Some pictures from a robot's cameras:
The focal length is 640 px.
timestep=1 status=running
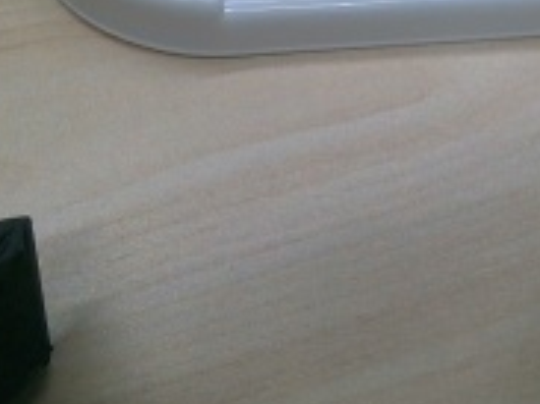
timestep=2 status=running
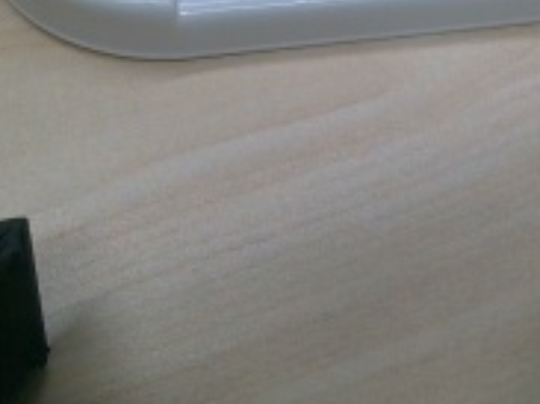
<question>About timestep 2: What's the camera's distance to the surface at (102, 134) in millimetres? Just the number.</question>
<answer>116</answer>
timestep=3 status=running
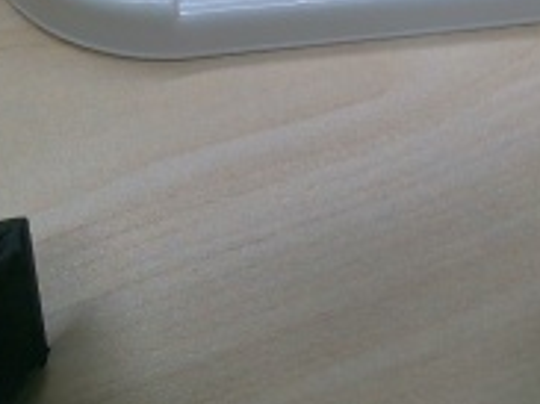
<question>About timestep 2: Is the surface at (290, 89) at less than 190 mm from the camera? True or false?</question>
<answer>true</answer>
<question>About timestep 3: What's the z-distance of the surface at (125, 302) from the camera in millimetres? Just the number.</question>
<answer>101</answer>
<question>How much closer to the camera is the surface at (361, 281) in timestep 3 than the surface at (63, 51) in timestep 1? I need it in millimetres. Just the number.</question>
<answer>23</answer>
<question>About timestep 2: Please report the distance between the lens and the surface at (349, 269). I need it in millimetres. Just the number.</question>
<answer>102</answer>
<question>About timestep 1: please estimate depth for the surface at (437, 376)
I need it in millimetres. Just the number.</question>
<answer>94</answer>
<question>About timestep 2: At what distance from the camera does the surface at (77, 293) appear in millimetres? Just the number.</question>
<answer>102</answer>
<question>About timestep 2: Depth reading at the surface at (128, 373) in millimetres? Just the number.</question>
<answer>96</answer>
